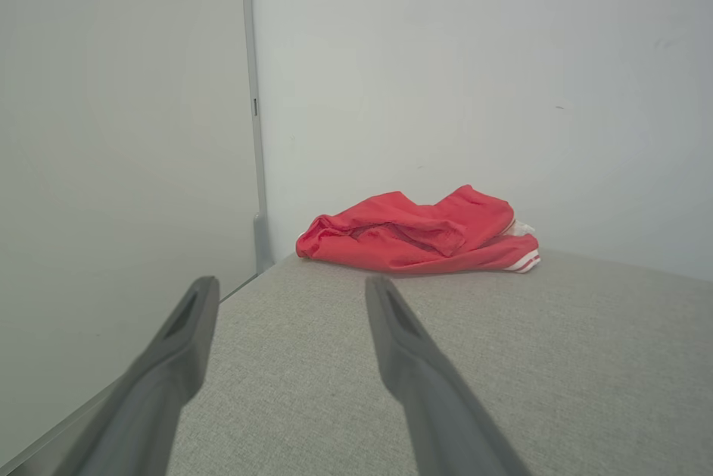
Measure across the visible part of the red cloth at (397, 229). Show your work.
True size ≈ 25.5 cm
Edges: (305, 231), (508, 228)
Size in the image = √((508 − 305)² + (231 − 228)²) = 203 px
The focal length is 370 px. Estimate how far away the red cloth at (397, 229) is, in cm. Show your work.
Distance = focal length × true size ÷ size in the image = 370 × 25.5 ÷ 203 = 46.5 cm
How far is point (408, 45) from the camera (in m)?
0.66
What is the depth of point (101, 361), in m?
0.69
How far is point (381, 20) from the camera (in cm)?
66.3
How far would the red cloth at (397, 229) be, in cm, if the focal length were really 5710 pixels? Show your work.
Distance = focal length × true size ÷ size in the image = 5710 × 25.5 ÷ 203 = 717.3 cm
